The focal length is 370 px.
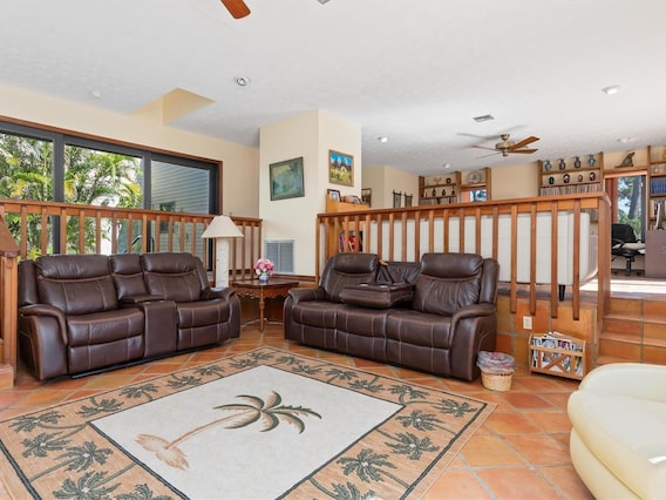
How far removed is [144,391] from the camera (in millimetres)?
2668

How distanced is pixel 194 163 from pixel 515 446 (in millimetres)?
5966

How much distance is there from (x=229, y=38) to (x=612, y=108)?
5.01 meters

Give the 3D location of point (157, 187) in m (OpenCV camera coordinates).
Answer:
(-2.79, -1.00, 5.85)

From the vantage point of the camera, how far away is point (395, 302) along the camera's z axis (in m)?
3.46

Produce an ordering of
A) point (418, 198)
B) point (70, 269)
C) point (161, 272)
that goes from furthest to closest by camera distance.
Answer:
point (418, 198) > point (161, 272) > point (70, 269)

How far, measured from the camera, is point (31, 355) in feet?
9.28

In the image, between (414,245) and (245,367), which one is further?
(414,245)

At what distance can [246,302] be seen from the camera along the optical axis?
17.4ft

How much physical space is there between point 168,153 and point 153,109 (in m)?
0.65

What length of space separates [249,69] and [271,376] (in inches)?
123

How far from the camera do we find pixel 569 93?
455 centimetres

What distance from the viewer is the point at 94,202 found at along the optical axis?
528cm

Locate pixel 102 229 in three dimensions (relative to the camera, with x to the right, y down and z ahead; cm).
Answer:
(-317, -28, 504)

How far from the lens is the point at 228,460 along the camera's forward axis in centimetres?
179

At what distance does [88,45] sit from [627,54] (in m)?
5.15

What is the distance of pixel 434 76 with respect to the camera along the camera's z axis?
4.11 metres

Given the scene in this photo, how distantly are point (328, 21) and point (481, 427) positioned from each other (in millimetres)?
3224

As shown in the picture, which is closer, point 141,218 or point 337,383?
point 337,383

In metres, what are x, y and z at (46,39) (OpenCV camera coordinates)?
(-2.60, -1.91, 3.32)

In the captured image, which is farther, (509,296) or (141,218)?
(141,218)

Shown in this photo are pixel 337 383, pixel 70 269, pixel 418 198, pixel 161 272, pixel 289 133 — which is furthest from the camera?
pixel 418 198

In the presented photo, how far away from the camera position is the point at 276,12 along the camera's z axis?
2.96 metres
